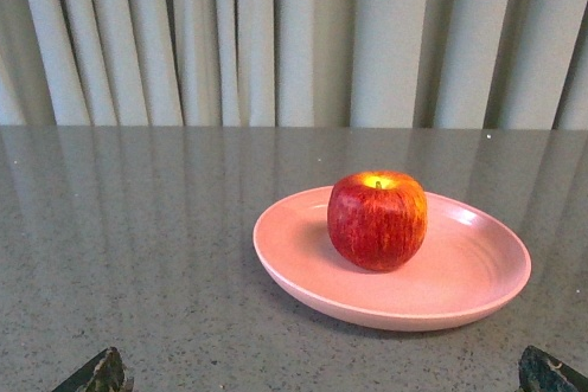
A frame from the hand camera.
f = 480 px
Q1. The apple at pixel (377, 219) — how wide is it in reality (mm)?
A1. 68 millimetres, roughly.

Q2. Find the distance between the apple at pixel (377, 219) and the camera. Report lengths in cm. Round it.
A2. The depth is 31 centimetres.

